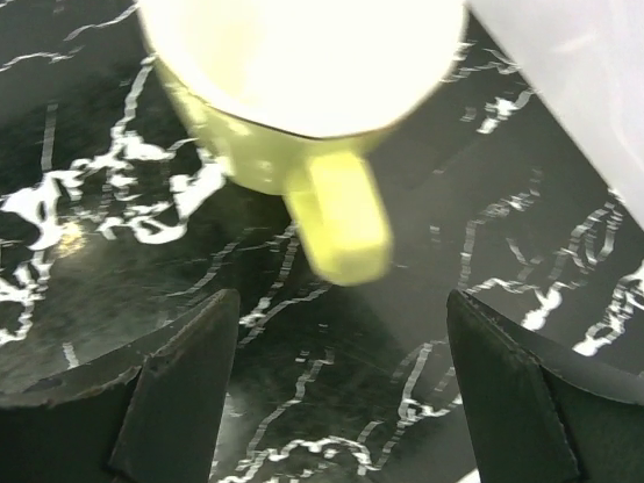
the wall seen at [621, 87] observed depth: 0.209 meters
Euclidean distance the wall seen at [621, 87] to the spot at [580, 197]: 0.064 meters
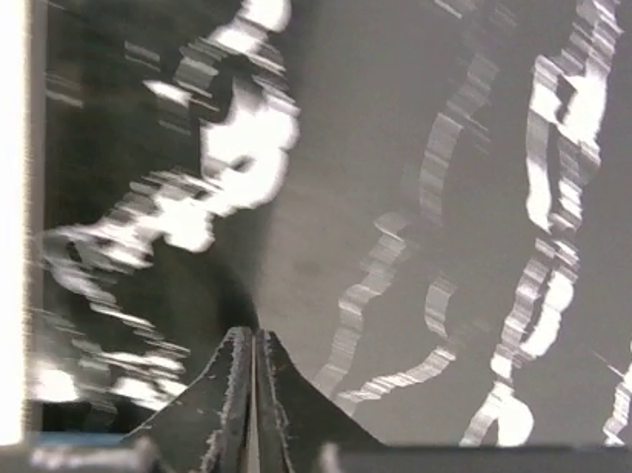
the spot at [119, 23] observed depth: 0.125 meters
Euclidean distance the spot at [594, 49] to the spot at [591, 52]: 0.001 meters
